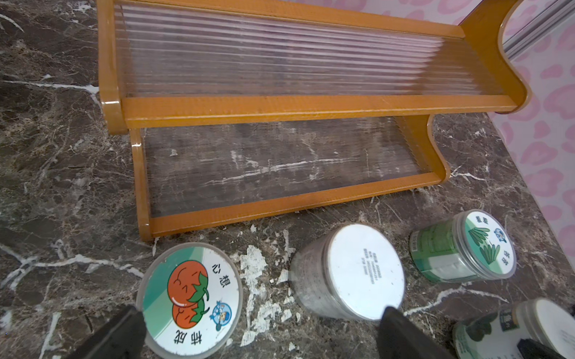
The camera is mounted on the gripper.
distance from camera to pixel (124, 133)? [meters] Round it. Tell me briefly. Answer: Measured from the camera, pixel (124, 133) is 0.15 metres away.
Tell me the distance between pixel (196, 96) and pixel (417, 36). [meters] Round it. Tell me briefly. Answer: The straight-line distance between pixel (196, 96) and pixel (417, 36) is 0.32 metres.
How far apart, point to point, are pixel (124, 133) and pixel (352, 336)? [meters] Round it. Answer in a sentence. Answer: Measured in 3D, the distance from pixel (124, 133) to pixel (352, 336) is 0.32 metres.
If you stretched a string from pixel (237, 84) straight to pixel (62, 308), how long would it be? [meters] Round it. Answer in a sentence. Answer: The vector from pixel (237, 84) to pixel (62, 308) has a length of 0.26 metres.
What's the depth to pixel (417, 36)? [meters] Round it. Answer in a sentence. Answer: From where the picture was taken, pixel (417, 36) is about 0.35 metres away.
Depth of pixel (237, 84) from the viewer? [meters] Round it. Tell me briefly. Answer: Pixel (237, 84) appears at a camera distance of 0.20 metres.
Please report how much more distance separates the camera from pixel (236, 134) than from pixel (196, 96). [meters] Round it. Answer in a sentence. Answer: The depth offset of pixel (236, 134) relative to pixel (196, 96) is 0.18 metres.
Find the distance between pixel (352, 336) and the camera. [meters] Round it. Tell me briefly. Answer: The distance between the lens and pixel (352, 336) is 0.31 metres.
